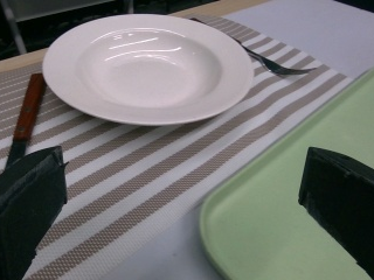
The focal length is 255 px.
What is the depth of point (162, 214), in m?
0.185
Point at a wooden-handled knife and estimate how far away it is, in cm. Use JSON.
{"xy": [24, 113], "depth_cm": 23.6}
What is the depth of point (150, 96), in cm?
26.9
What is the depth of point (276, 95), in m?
0.287
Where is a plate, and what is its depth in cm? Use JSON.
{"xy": [146, 65], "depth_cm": 30.6}
